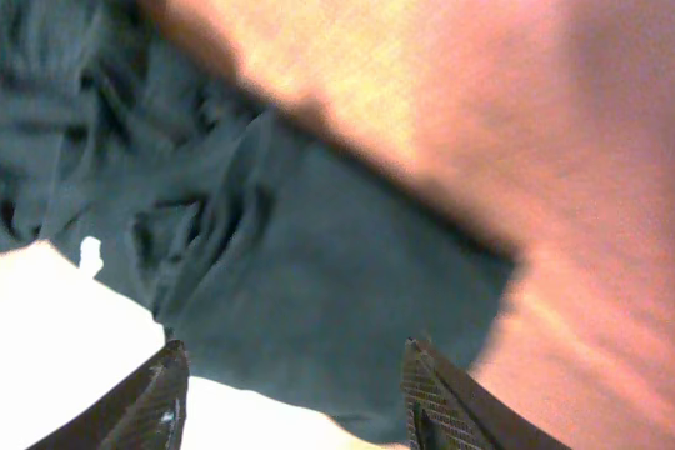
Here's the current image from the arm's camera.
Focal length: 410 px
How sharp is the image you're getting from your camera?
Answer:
Rather blurry and soft.
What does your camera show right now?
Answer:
A dark, crumpled piece of cloth lies across a bright white area and an orange-brown surface, with two black gripper fingers at the bottom edge.
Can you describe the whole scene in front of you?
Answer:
A dark grey-green piece of fabric stretches diagonally from the upper left towards the lower right, with folds and wrinkles bunched up towards the upper left. An orange-brown surface fills the upper right, and a very bright white area fills the lower left. The ridged black tips of your gripper show at the bottom of the view.
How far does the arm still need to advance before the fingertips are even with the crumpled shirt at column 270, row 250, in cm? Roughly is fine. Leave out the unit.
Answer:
11
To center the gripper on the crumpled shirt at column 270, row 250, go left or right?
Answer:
left
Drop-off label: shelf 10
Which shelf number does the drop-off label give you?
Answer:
The label gives shelf 10.
